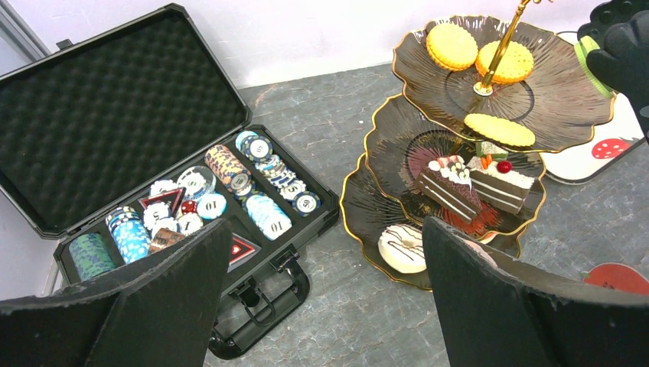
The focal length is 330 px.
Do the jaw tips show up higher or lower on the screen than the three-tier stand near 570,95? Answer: lower
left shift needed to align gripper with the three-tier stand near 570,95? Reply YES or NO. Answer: NO
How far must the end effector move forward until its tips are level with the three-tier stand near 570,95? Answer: about 143 mm
